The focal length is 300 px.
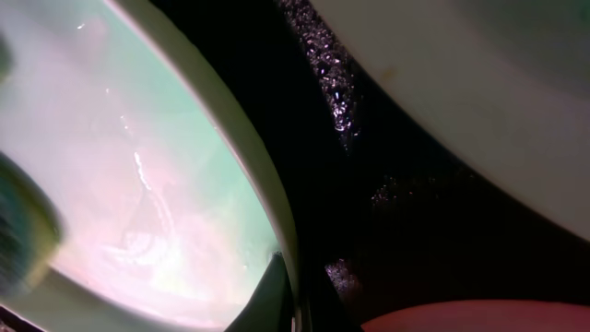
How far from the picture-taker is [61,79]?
0.095 metres

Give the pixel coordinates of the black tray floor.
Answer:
(386, 184)

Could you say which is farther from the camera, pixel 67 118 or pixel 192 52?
pixel 67 118

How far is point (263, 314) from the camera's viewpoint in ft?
0.191

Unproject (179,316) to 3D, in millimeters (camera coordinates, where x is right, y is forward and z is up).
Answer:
(-55, 144, -74)

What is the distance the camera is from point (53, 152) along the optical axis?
0.386ft

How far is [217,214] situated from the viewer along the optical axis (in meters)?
0.099

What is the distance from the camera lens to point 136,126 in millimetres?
93

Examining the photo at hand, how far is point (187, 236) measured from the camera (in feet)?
0.367

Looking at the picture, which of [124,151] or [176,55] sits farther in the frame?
[124,151]

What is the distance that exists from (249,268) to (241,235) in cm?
1.6

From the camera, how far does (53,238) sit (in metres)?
0.152

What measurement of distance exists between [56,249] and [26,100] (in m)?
0.089

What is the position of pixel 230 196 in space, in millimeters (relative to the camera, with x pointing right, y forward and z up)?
(-19, 92, -10)

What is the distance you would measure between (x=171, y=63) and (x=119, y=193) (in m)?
0.066

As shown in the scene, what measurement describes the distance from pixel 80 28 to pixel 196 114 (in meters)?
0.039

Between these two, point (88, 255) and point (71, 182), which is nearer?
point (71, 182)

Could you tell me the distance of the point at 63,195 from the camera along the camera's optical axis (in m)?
0.131
